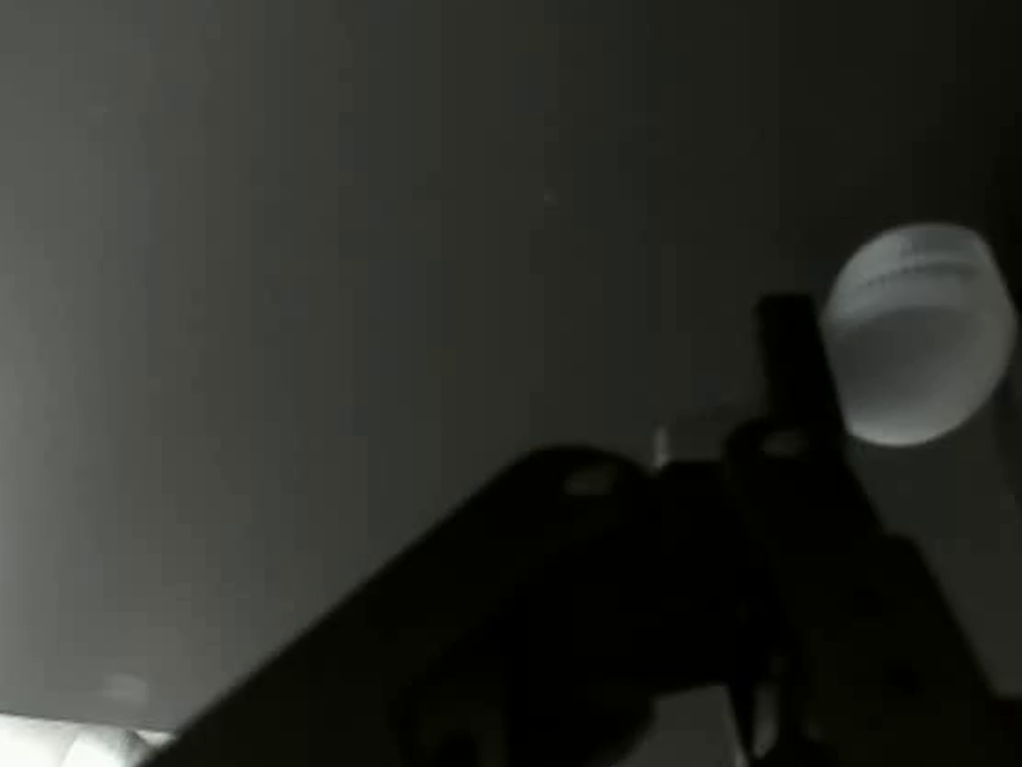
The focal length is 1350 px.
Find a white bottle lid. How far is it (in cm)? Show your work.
Position in the image: (919, 328)
Edge pixels: (893, 230), (948, 430)
Apparent size = √((948 - 893)² + (430 - 230)²) = 207 px
Actual size ≈ 2.5 cm
Distance = focal length × actual size / apparent size = 1350 × 2.5 / 207 = 16.3 cm
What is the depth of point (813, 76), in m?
0.16
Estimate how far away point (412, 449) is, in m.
0.21
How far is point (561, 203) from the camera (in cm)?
17.5
